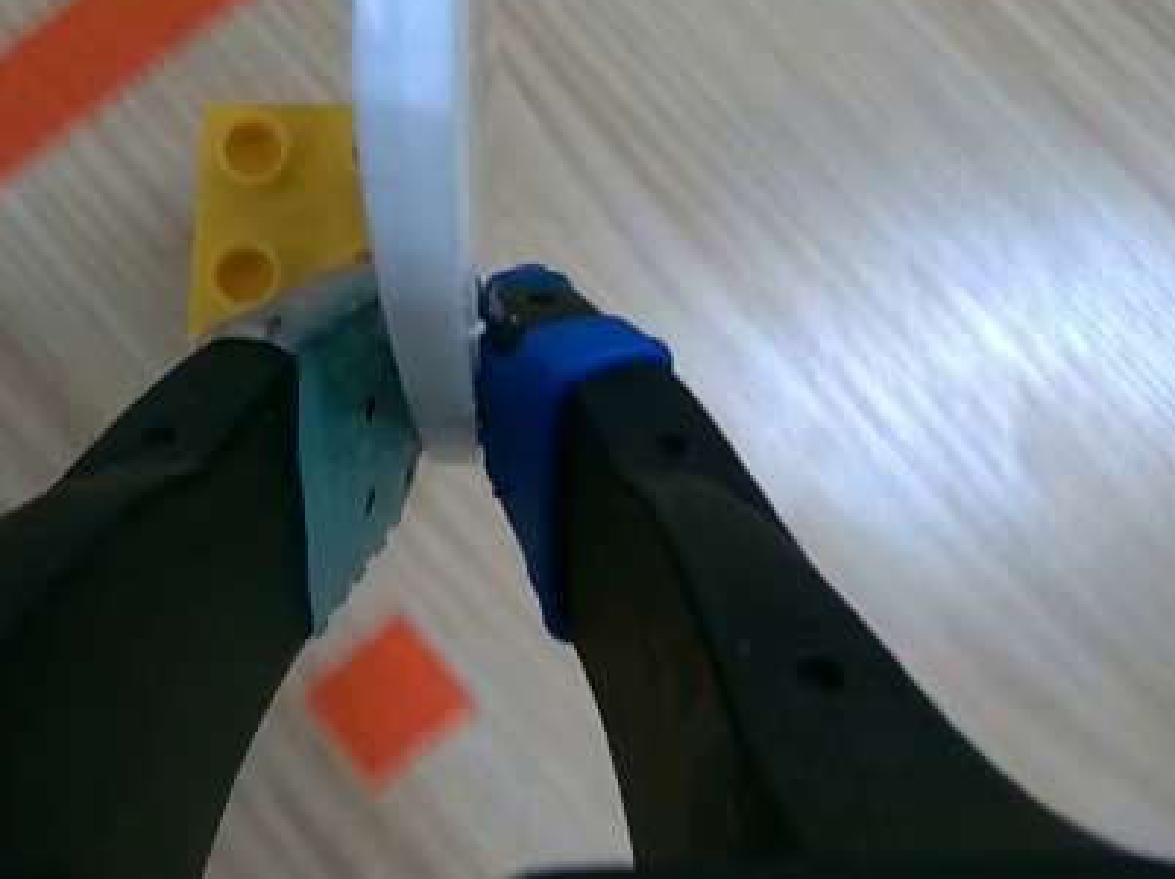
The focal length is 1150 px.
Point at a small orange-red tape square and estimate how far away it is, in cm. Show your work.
Location: (394, 695)
Opposite edges: (337, 740), (439, 656)
Size in pixels = sqrt((439 - 337)**2 + (740 - 656)**2) = 132 px
Actual size ~ 2.0 cm
Depth = focal length * actual size / size in pixels = 1150 * 2.0 / 132 = 17.4 cm
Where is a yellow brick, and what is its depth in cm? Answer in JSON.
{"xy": [276, 183], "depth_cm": 14.7}
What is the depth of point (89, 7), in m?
0.203
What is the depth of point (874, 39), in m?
0.215
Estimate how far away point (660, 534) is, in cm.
7.6
